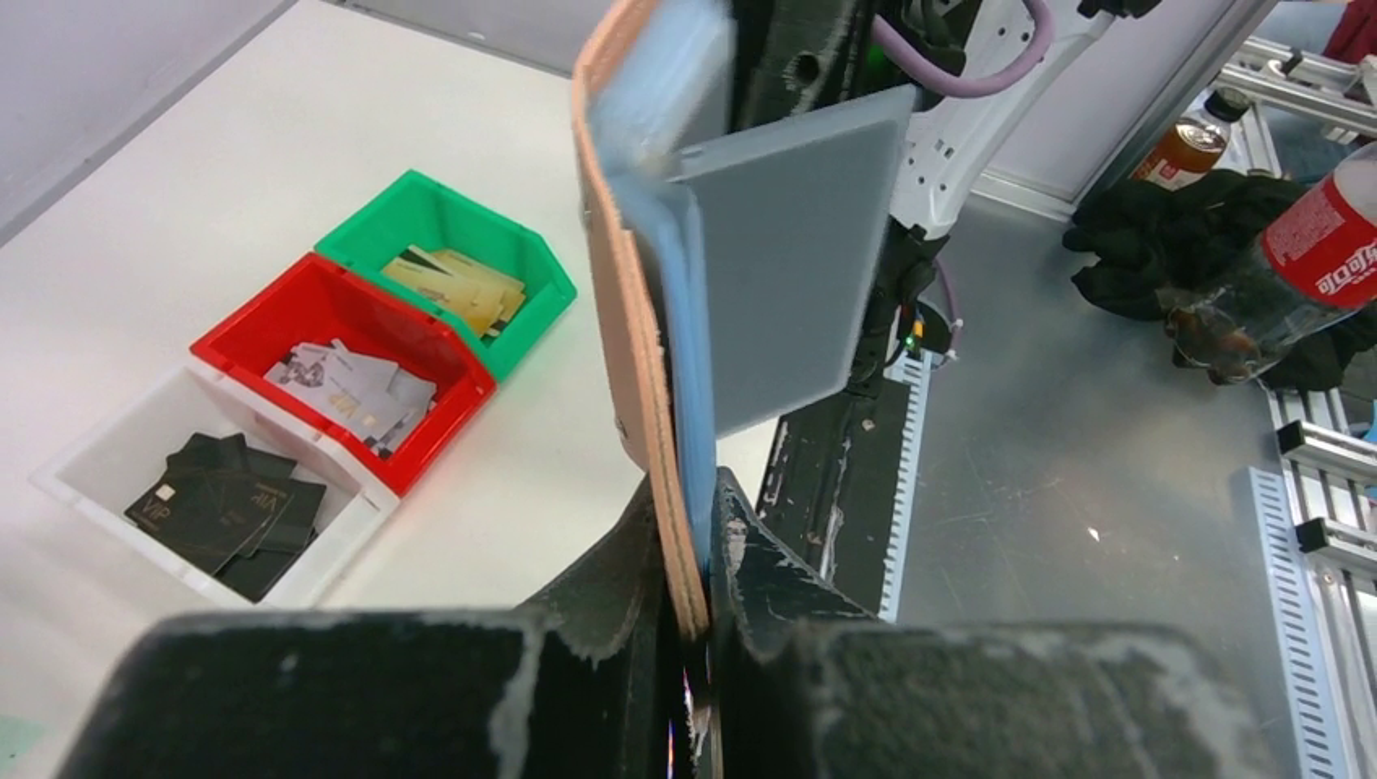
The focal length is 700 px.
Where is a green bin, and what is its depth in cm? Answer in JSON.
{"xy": [423, 215], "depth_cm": 64.1}
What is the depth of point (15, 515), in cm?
50.0
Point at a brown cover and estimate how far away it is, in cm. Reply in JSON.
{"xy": [634, 352], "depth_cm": 9.8}
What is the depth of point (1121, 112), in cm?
78.6
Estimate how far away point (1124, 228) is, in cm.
79.1
